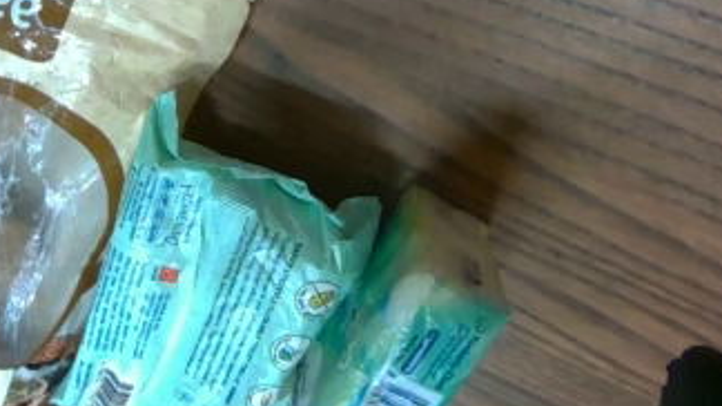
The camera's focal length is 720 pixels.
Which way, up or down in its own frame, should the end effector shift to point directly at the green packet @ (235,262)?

Move the gripper down.

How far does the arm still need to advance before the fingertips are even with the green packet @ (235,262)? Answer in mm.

92 millimeters.

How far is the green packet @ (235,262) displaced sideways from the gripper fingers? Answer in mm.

24 millimeters left or so.

